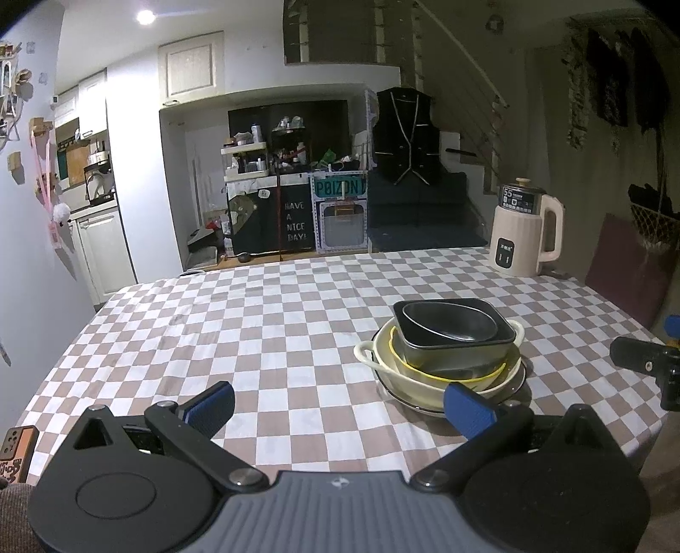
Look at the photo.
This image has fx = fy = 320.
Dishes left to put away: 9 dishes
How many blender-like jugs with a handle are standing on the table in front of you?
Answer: One
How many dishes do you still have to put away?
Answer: 9 dishes
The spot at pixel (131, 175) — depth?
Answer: 159.3 cm
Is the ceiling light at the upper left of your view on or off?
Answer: On
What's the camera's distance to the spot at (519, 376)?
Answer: 30.6 cm
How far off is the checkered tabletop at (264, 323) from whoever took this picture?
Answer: 50.5 cm
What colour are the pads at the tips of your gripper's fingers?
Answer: Blue
